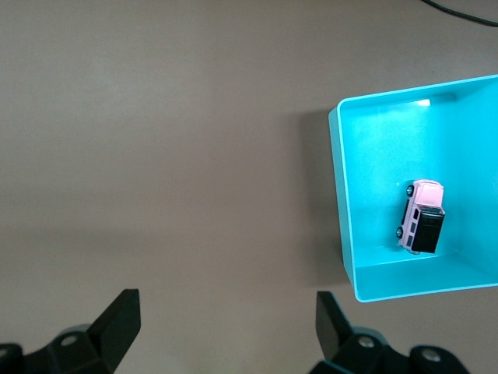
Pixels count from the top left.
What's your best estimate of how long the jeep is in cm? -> 13.0 cm
